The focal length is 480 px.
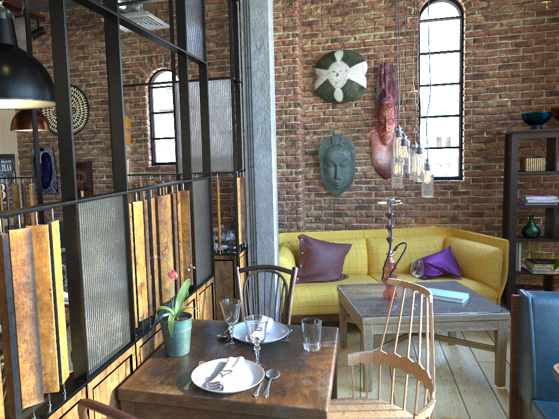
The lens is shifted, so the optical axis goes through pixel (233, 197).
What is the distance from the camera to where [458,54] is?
468cm

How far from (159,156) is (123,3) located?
7.50 ft

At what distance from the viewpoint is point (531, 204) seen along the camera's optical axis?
14.0 ft

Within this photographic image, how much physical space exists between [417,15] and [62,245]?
4518 mm

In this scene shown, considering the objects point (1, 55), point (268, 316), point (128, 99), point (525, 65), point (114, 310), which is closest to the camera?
point (114, 310)

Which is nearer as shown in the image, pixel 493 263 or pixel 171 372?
pixel 171 372

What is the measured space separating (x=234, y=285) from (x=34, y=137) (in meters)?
1.96

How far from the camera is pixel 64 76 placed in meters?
1.49

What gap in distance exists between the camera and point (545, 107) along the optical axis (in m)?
4.42

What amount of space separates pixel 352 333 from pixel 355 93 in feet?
7.51

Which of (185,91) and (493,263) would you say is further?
(493,263)

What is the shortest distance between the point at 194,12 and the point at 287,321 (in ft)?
5.84

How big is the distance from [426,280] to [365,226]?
0.91 metres

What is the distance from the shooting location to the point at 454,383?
3162mm

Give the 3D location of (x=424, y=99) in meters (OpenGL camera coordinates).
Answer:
(1.91, 0.98, -4.80)

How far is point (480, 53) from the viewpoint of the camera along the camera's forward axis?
14.8ft

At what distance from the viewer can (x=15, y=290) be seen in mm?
1304

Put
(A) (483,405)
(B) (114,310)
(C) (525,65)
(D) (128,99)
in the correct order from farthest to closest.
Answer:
(D) (128,99) > (C) (525,65) > (A) (483,405) > (B) (114,310)

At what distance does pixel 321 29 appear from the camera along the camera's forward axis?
16.0ft

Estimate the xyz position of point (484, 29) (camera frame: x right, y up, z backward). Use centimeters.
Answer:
(234, 157, -450)

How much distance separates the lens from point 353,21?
479cm

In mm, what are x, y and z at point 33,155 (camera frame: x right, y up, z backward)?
(-2436, 501, -5832)

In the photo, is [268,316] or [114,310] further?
[268,316]
